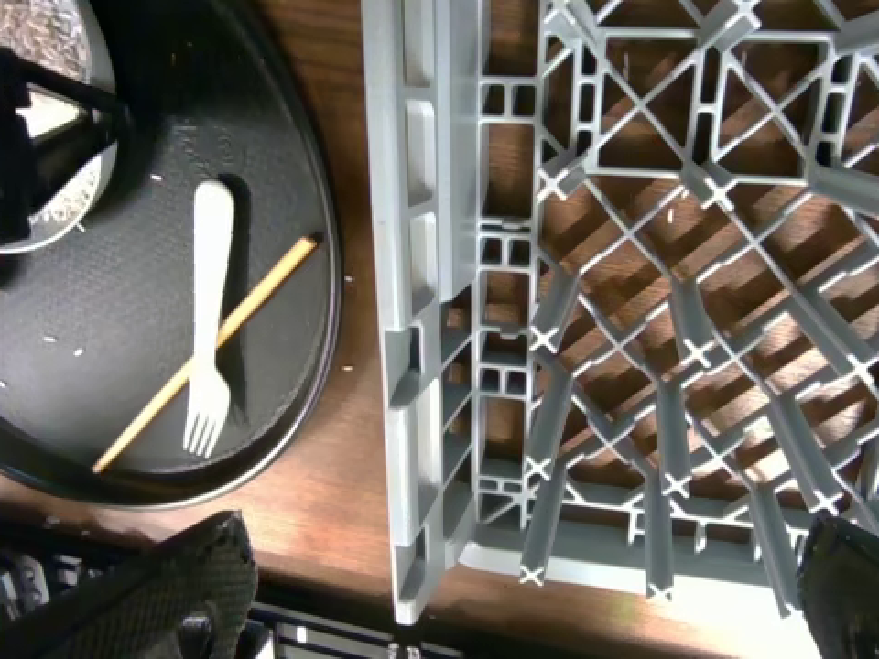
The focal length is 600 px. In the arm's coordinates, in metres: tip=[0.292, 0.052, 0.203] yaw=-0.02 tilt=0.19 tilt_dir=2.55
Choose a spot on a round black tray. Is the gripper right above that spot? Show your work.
Round black tray: pixel (70, 341)
Where the gripper would land: (599, 263)
Offset right in the image: about -0.324 m
Offset up in the image: about -0.062 m
Image right, in the arm's axes = (cos(yaw), sin(yaw)) = (cos(-0.02), sin(-0.02)) = (1.000, -0.020)
Image up, in the arm's axes = (-sin(yaw), cos(yaw)) = (0.020, 1.000)
Move = offset right * image right + offset up * image up = -0.324 * (1.000, -0.020) + (-0.062) * (0.020, 1.000) = (-0.325, -0.056) m
New position = tip + move = (0.292, 0.052) + (-0.325, -0.056) = (-0.033, -0.004) m
Length of the move = sqrt((-0.325)^2 + (-0.056)^2) = 0.330 m
Lined up (within 0.02 m)? 0.330 >= 0.02, so no
